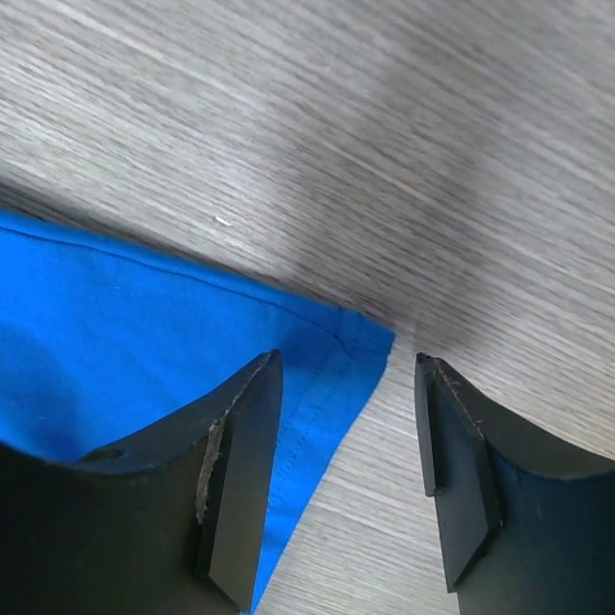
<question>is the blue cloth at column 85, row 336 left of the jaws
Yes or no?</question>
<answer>Yes</answer>
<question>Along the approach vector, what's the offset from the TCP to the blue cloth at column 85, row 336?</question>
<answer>1.0 centimeters</answer>
